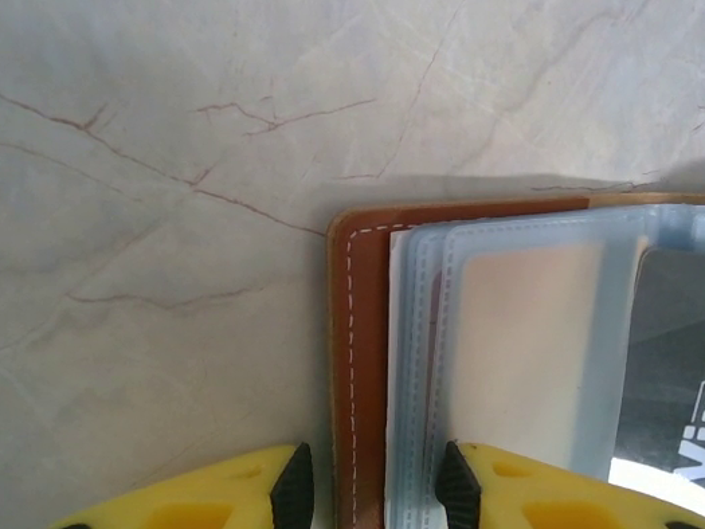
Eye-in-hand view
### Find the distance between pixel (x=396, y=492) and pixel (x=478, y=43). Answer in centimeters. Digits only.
8.0

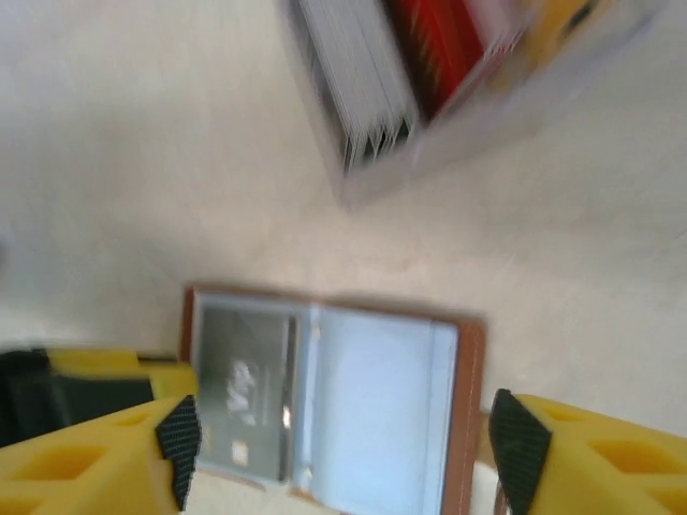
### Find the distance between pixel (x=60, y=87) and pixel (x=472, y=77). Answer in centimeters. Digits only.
26.6

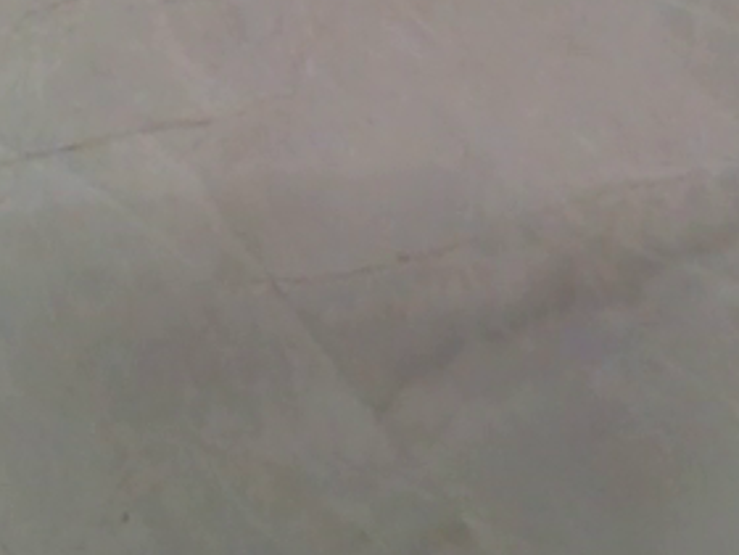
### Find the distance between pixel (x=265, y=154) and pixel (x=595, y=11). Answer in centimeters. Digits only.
7.6

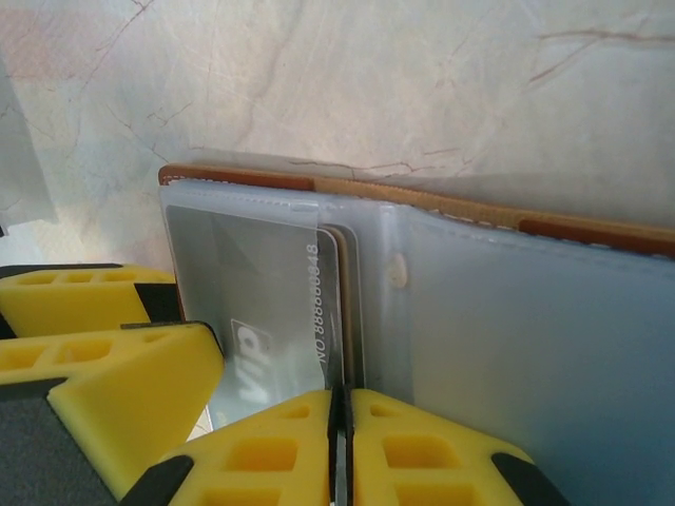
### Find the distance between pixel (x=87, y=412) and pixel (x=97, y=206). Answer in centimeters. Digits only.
12.8

